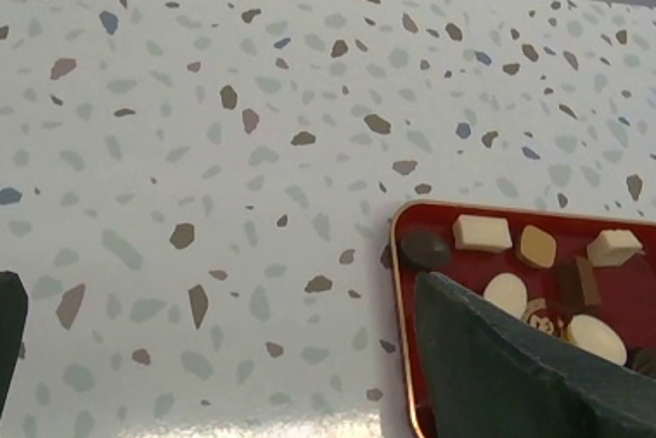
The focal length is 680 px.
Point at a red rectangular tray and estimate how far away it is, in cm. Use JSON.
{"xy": [655, 298], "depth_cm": 48.2}
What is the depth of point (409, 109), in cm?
51.4
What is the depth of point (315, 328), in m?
0.415
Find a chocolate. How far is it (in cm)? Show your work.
Position in the image: (424, 251)
Edge pixels: (398, 249), (449, 249)
Size in pixels = 449 - 398 = 51 px
Physical size ~ 3.5 cm
Distance from the camera = focal length * physical size / size in pixels = 680 * 3.5 / 51 = 46.7 cm
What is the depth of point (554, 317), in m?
0.452
